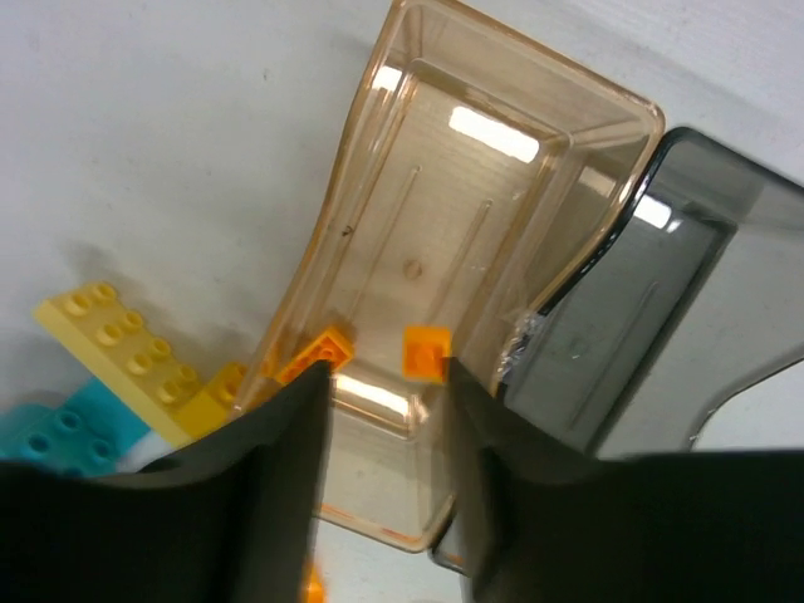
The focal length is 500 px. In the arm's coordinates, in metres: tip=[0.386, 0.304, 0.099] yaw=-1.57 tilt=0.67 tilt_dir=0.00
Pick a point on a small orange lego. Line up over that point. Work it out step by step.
Small orange lego: pixel (331, 346)
Spot straight below the gripper: (392, 317)
Offset right in the picture: about -0.026 m
Offset up in the picture: about -0.009 m
Picture right, in the arm's axes = (cos(yaw), sin(yaw)) = (cos(-1.57), sin(-1.57)) = (0.001, -1.000)
Picture up, in the arm's axes = (-sin(yaw), cos(yaw)) = (1.000, 0.001)
Move = offset right * picture right + offset up * picture up = -0.026 * (0.001, -1.000) + (-0.009) * (1.000, 0.001) = (-0.009, 0.026) m
Target = tip + move = (0.386, 0.304) + (-0.009, 0.026) = (0.377, 0.330) m
Length of the move = sqrt((-0.009)^2 + 0.026^2) = 0.028 m
Lined up already (within 0.02 m)? 0.028 >= 0.02, so no
